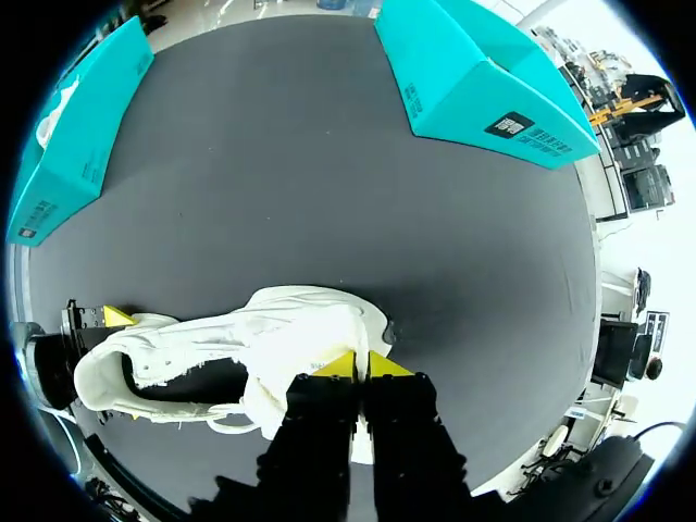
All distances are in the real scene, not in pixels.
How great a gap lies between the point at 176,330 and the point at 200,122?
0.750 feet

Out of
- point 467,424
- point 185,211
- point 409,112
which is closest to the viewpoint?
point 185,211

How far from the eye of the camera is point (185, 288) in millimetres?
173

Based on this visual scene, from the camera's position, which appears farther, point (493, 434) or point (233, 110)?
point (493, 434)

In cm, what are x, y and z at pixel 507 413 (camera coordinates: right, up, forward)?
(24.9, -25.3, 27.6)

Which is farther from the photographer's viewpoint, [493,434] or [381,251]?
[493,434]

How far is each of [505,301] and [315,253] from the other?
0.253m

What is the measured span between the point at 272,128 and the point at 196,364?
253mm

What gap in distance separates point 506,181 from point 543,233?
0.120m

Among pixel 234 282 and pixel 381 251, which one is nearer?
pixel 234 282

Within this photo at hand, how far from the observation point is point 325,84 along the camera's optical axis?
21.3 centimetres

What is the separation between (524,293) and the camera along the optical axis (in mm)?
281

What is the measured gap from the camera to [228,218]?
0.187m

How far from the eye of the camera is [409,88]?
21.3cm

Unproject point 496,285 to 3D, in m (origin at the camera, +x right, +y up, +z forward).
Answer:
(0.175, -0.023, 0.263)

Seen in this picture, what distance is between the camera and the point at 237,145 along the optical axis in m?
0.189

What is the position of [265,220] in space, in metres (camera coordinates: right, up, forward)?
(-0.091, 0.044, 0.197)

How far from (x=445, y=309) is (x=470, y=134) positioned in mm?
220

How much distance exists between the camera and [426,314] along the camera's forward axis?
0.235m

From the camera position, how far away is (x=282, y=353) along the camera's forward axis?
0.499ft

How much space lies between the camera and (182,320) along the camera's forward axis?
0.170 meters

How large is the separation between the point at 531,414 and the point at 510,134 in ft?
1.673

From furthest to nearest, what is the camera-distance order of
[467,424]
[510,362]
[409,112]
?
[510,362] → [467,424] → [409,112]
